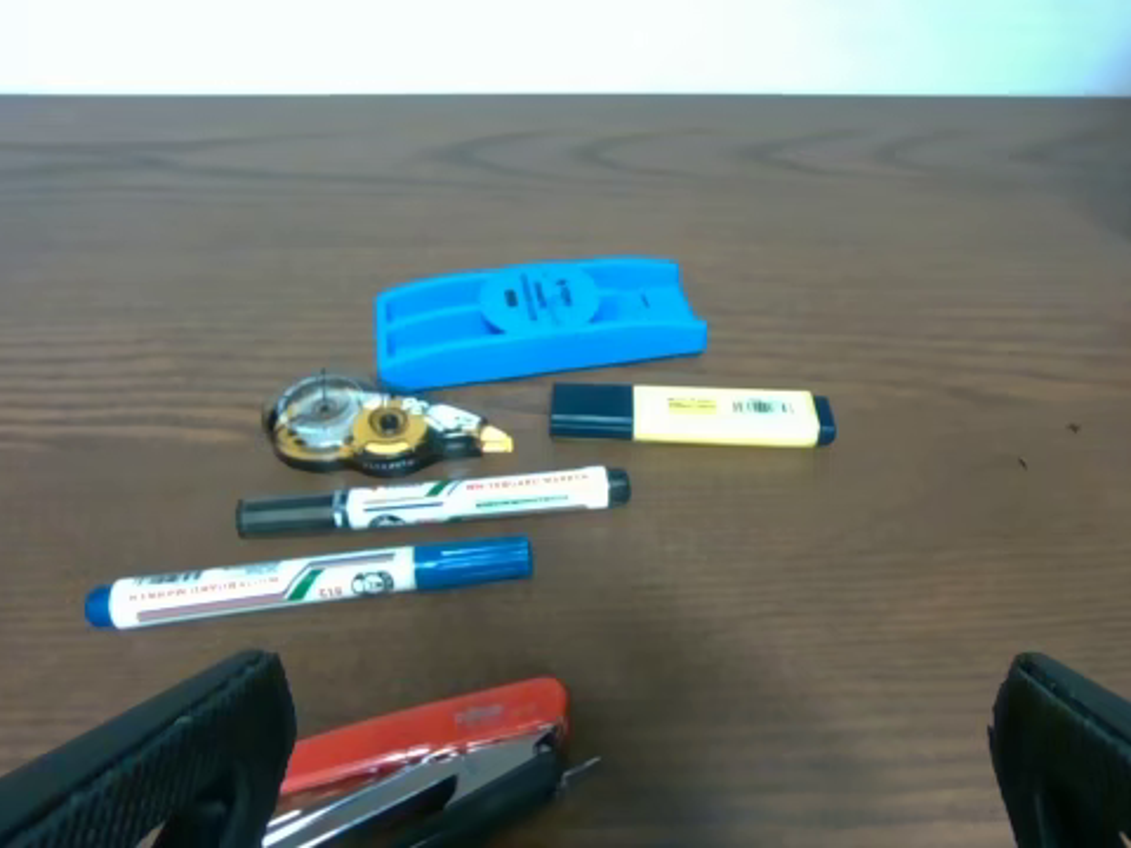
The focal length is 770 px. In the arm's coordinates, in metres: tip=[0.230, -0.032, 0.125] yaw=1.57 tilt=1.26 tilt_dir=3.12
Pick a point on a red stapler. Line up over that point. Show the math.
Red stapler: pixel (420, 778)
Spot straight below the gripper: below the image
Gap right in the image ≈ -0.050 m
Gap up in the image ≈ 0.035 m
Image right, in the arm's axes = (cos(yaw), sin(yaw)) = (cos(1.57), sin(1.57)) = (0.001, 1.000)
Image up, in the arm's axes = (-sin(yaw), cos(yaw)) = (-1.000, 0.001)
Move = gap right · image right + gap up · image up = -0.050 · (0.001, 1.000) + 0.035 · (-1.000, 0.001) = (-0.035, -0.050) m
Goal = tip + move = (0.230, -0.032) + (-0.035, -0.050) = (0.195, -0.082) m
Distance to move = √((-0.035)² + (-0.050)²) = 0.061 m
Lined up before the move (within 0.02 m)? 0.061 ≥ 0.02, so no
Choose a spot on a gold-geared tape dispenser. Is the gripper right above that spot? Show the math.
Gold-geared tape dispenser: pixel (340, 425)
Spot straight below the gripper: below the image
Gap right in the image ≈ -0.109 m
Gap up in the image ≈ 0.172 m
Image right, in the arm's axes = (cos(yaw), sin(yaw)) = (cos(1.57), sin(1.57)) = (0.001, 1.000)
Image up, in the arm's axes = (-sin(yaw), cos(yaw)) = (-1.000, 0.001)
Move = gap right · image right + gap up · image up = -0.109 · (0.001, 1.000) + 0.172 · (-1.000, 0.001) = (-0.172, -0.109) m
Goal = tip + move = (0.230, -0.032) + (-0.172, -0.109) = (0.058, -0.141) m
Distance to move = √((-0.172)² + (-0.109)²) = 0.204 m
Lined up (within 0.02 m)? 0.204 ≥ 0.02, so no
